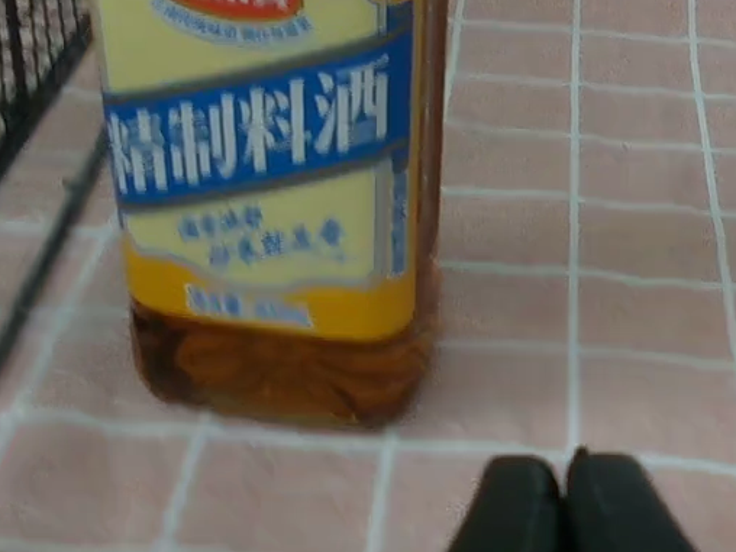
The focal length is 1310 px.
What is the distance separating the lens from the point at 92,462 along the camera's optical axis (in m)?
0.348

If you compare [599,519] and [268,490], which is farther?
[268,490]

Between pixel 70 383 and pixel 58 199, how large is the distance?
0.087 metres

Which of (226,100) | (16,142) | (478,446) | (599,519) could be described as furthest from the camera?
(16,142)

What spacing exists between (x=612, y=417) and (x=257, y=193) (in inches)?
4.93

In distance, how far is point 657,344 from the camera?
1.266 ft

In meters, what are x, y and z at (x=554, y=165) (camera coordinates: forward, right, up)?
(0.459, 0.066, 0.039)

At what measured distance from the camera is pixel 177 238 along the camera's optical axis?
31.3 centimetres

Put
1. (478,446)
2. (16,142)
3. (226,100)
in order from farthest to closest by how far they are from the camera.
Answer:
(16,142) → (478,446) → (226,100)

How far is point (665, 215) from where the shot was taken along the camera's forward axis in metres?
0.438

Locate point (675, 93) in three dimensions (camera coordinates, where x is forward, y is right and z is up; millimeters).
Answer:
(502, 120, 71)

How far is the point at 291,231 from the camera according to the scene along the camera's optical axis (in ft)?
1.000

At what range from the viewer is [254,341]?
333mm

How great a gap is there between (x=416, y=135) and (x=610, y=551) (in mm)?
203

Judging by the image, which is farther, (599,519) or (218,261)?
(218,261)

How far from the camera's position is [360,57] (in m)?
0.271

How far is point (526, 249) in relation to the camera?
42.0cm

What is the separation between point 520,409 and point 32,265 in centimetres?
15.5

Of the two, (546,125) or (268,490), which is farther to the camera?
(546,125)

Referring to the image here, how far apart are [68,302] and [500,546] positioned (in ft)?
1.039

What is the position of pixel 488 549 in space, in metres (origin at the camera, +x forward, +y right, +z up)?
(0.096, 0.009, -0.020)

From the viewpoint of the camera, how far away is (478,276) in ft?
1.347

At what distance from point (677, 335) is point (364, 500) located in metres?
0.113
